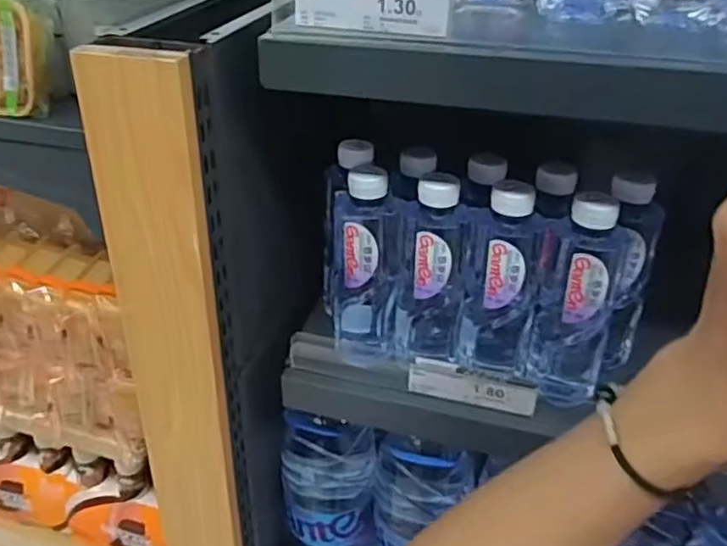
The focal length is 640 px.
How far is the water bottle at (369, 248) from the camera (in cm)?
54.8
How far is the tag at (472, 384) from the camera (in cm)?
52.5
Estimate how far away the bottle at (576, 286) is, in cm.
51.2
